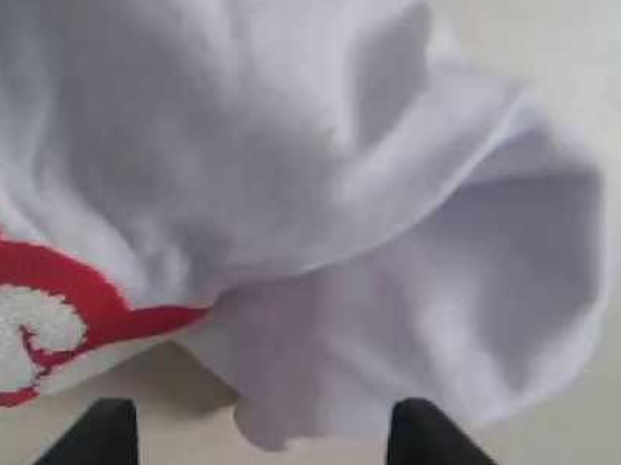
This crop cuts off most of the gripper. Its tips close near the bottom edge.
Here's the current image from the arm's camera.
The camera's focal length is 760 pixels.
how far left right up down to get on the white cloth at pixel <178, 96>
left 0.7in / up 1.8in

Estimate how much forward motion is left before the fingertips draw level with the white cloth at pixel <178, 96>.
about 2.6in

